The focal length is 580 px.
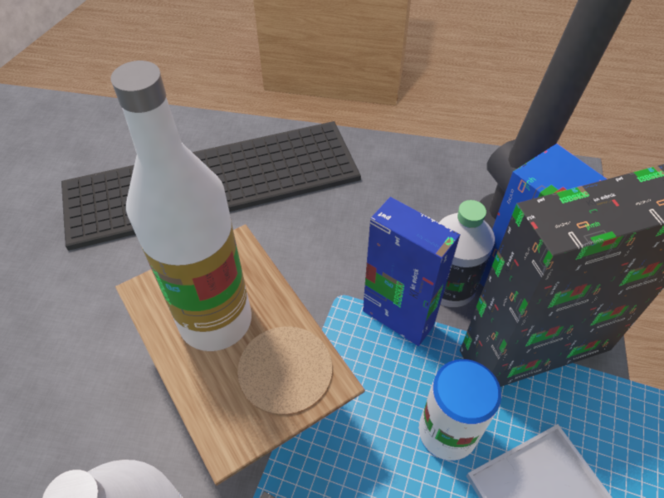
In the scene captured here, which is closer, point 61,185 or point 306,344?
point 306,344

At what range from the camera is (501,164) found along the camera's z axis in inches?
28.90

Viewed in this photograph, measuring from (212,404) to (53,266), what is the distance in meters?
0.388

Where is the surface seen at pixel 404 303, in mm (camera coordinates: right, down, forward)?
(84, 63, 670)

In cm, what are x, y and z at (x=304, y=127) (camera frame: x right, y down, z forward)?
(-4.6, -20.2, 96.1)

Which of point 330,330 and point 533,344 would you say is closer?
point 533,344

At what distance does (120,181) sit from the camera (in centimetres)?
86.6

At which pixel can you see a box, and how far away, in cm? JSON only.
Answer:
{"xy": [407, 269], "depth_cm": 61.9}

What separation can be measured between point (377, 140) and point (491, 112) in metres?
1.608

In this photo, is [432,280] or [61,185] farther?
[61,185]

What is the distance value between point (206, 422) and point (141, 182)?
24.3 centimetres

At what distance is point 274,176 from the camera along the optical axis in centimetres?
87.2

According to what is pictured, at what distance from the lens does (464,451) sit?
0.614 meters

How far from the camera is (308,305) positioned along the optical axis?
29.82 inches

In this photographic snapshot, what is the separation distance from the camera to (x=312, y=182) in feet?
2.850

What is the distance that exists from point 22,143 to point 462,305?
73.9 centimetres

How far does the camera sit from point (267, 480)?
62.6cm

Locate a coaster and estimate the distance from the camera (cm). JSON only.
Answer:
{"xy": [285, 370], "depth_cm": 56.1}

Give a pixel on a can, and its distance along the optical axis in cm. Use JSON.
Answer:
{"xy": [459, 408], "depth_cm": 54.7}

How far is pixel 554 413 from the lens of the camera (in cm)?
66.9

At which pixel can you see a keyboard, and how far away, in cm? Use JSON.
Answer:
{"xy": [237, 169], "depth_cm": 88.2}
